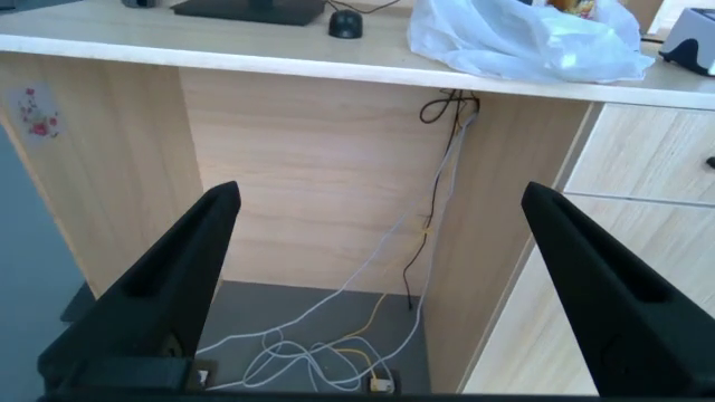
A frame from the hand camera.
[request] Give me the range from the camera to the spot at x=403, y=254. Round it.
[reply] Estimated at 122 cm.
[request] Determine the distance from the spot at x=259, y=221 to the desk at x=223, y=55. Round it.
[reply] I get 79 cm.
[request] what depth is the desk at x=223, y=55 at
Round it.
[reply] I'd say 44 cm.
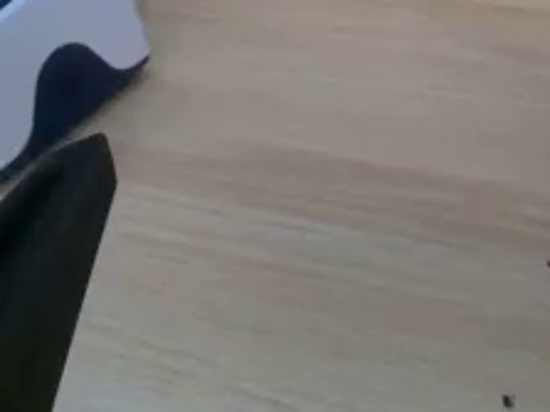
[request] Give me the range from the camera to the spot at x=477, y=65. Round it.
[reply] Estimated at 35 cm.
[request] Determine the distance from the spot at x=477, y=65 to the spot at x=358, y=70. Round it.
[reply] I get 5 cm.
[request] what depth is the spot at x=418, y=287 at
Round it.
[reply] I'd say 25 cm.
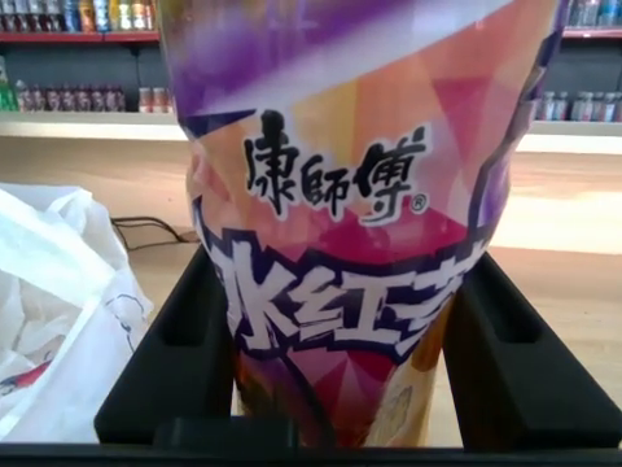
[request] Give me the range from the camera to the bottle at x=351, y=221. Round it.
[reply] Estimated at 6 cm.
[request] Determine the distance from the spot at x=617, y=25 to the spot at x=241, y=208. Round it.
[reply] I get 216 cm.
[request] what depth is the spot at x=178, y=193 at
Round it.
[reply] I'd say 64 cm.
